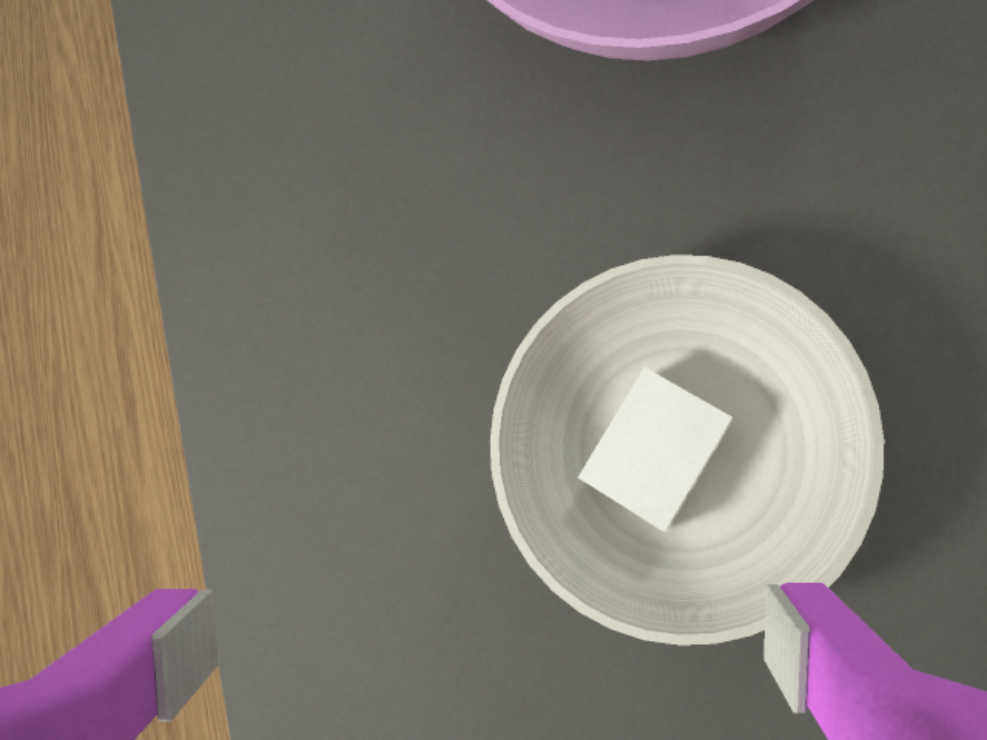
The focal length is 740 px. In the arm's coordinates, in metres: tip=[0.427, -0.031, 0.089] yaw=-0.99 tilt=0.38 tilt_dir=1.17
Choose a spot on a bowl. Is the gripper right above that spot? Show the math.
Bowl: at (751, 489)
Spot straight below the gripper: (600, 565)
Gap right in the picture ≈ 0.051 m
Gap up in the picture ≈ 0.025 m
Picture right, in the arm's axes = (cos(yaw), sin(yaw)) = (cos(-0.99), sin(-0.99)) = (0.549, -0.836)
Picture up, in the arm's axes = (-sin(yaw), cos(yaw)) = (0.836, 0.549)
Move = gap right × picture right + gap up × picture up = 0.051 × (0.549, -0.836) + 0.025 × (0.836, 0.549) = (0.049, -0.029) m
Target = tip + move = (0.427, -0.031) + (0.049, -0.029) = (0.476, -0.060) m
Length of the move = √(0.049² + (-0.029)²) = 0.057 m
Lined up (within 0.02 m)? 0.057 ≥ 0.02, so no
